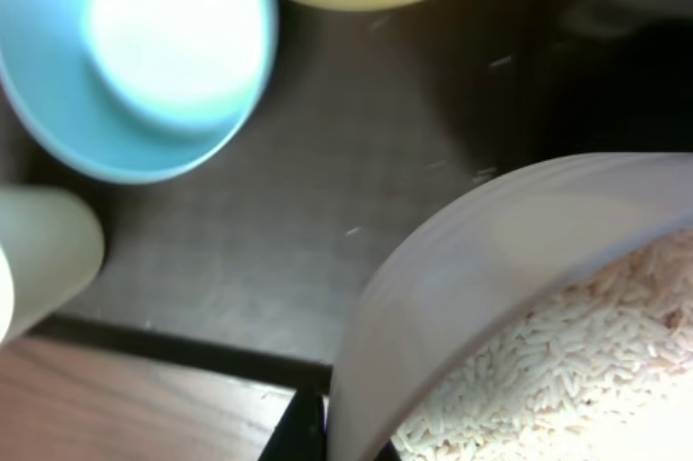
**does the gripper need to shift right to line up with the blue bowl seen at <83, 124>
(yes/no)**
no

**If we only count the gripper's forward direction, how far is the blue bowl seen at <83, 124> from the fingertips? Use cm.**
15.1 centimetres

